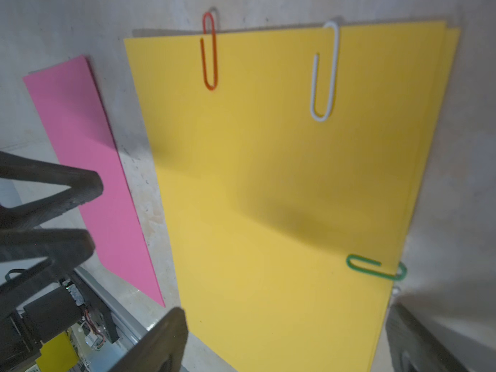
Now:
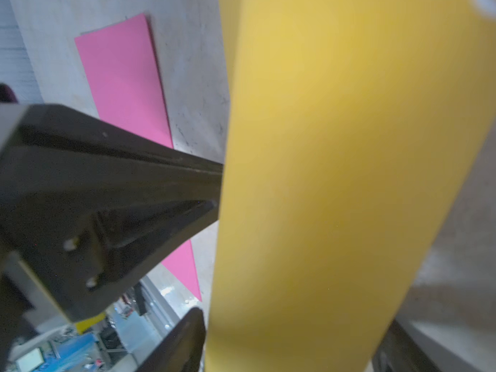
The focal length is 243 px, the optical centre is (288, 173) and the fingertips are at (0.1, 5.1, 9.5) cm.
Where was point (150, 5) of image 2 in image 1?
[88, 48]
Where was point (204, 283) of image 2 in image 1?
[165, 288]
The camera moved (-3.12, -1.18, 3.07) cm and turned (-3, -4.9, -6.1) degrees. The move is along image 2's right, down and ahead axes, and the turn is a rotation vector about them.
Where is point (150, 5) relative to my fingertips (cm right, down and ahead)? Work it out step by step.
Same point in image 1: (88, 48)
Lens distortion: small
Without the rotation = (88, 48) rotated by (3, 4.9, 6.1) degrees = (130, 21)
Shift in x = 130 - 150 = -20 px
Pixels from centre = 130 - 288 = -158 px
Depth = (focal length * move right - pixels from centre * move ahead) / shift = (243 * (-3.12) - (-158) * 3.07) / (-20) = (-758.16 - (-485.06)) / (-20) = -273.1 / (-20) = 13.7 cm
Right of the camera ≈ -7.8 cm
Down from the camera ≈ -8.9 cm
From the fingertips = (right, down, depth) - fingertips = (-7.8, -8.9, 13.7) - (0.1, 5.1, 9.5) = (-7.9, -14.0, 4.2) cm
Is that point where the fingertips would close? no
